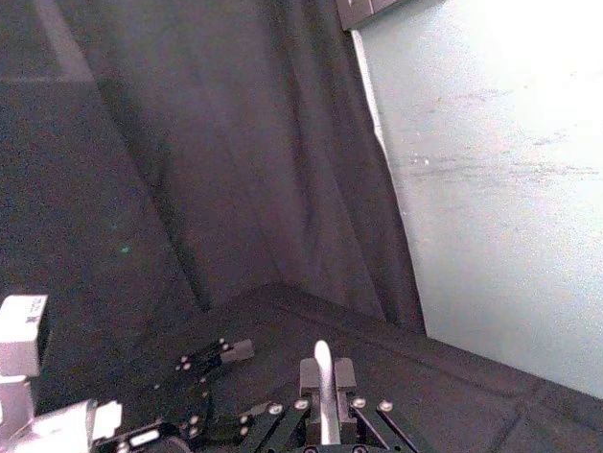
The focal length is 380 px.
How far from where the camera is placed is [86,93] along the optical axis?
65.0 cm

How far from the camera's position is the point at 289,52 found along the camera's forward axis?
769mm

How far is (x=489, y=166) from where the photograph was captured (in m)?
0.67

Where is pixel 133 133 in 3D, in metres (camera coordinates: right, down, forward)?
(-0.312, -0.172, 0.698)

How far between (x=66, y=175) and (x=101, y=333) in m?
0.30

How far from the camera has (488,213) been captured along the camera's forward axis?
0.70 meters

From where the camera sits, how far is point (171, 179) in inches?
29.48

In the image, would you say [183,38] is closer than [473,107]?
No

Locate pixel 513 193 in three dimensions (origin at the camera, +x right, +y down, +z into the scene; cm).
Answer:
(36.8, -5.7, 65.2)

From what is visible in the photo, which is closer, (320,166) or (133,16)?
(133,16)

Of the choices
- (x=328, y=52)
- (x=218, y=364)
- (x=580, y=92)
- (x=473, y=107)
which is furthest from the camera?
(x=328, y=52)

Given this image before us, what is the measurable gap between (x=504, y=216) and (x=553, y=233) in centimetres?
8.2

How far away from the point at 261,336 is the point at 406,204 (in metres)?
0.44

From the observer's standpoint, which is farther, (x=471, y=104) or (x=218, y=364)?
(x=471, y=104)

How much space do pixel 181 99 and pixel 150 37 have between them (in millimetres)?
117

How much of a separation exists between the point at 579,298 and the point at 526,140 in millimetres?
282

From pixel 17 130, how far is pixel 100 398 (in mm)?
466

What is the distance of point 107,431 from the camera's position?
1.032 ft

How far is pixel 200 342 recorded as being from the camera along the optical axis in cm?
69.4

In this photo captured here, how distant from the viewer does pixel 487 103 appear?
2.064ft

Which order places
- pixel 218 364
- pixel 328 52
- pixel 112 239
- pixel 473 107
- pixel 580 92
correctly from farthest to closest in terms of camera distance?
pixel 328 52, pixel 112 239, pixel 473 107, pixel 580 92, pixel 218 364

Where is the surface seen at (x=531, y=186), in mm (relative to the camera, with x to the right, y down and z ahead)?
(382, -66, 624)

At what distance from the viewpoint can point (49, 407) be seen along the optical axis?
66.2cm
